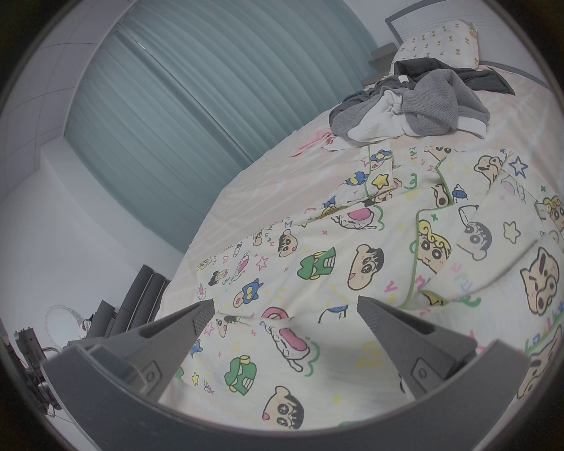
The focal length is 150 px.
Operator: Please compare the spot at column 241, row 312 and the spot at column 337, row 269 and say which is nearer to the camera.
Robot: The spot at column 337, row 269
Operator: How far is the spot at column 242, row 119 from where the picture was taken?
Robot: 44.0 inches
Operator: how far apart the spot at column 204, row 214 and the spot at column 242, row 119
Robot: 44.1 inches
